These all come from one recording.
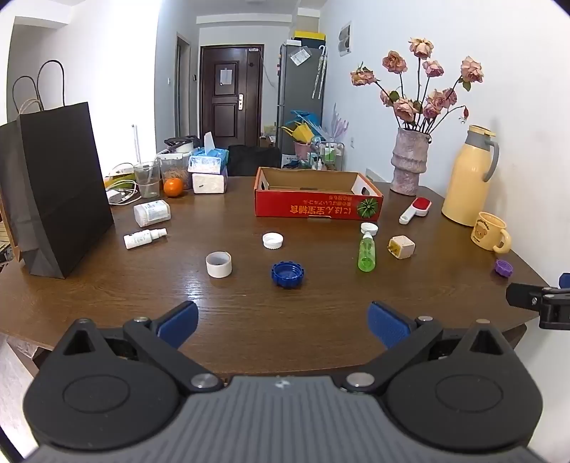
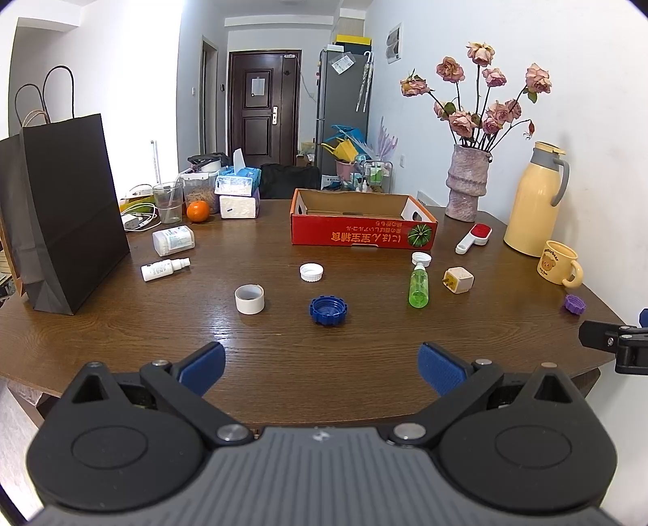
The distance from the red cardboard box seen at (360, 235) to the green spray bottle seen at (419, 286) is 21.0 cm.
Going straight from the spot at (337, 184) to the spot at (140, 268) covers 276.6 cm.
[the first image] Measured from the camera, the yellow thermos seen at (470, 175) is 63.5 cm away.
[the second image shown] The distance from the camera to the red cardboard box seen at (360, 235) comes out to 64.9 cm.
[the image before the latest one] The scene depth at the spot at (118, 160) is 263.3 cm.
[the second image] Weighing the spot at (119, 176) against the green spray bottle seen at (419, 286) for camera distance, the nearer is the green spray bottle seen at (419, 286).
